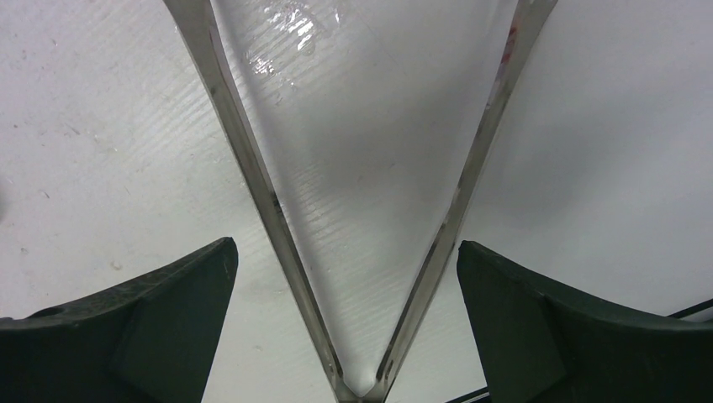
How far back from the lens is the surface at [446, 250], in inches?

~7.0 inches

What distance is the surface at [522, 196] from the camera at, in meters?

~0.166 meters

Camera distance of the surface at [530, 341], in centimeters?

~9.0 centimeters

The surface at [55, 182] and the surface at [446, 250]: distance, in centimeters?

~18.9 centimeters

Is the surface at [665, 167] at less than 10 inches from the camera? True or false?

true

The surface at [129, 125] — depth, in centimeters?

~15.8 centimeters

